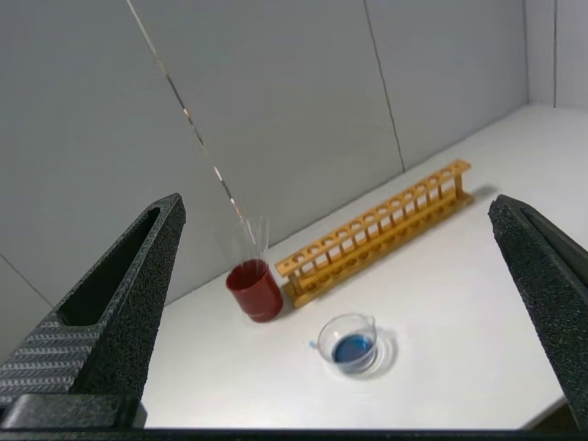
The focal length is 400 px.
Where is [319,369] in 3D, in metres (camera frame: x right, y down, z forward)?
(0.039, 0.222, 0.590)

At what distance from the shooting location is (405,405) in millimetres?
498

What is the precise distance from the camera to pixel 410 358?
0.55m

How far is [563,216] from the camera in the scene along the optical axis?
64.4 cm

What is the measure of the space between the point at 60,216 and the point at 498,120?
98.3 cm

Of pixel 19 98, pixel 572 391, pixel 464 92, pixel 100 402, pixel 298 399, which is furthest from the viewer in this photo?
pixel 464 92

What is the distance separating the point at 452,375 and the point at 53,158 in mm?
704

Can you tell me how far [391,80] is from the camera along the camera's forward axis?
0.82 metres

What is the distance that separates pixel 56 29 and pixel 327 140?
50.3 centimetres

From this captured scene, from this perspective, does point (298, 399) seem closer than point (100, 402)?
No

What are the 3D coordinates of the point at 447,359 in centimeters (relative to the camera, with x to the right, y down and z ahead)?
(20.7, 18.7, 52.5)

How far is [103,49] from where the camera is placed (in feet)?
2.06

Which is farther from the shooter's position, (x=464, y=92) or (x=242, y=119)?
(x=464, y=92)

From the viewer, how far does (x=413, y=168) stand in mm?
932

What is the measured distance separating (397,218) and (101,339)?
0.76m

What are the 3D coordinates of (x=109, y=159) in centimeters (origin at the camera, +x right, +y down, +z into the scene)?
(-32.5, -10.7, 70.3)

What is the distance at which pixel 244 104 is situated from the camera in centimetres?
74.1

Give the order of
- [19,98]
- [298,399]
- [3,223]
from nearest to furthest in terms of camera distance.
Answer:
[298,399] < [19,98] < [3,223]

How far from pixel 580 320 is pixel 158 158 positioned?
73.3 centimetres

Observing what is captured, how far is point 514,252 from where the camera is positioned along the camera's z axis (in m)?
0.11

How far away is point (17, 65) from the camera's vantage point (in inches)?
23.72

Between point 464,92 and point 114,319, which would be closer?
point 114,319

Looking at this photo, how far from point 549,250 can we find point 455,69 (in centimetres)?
89.7
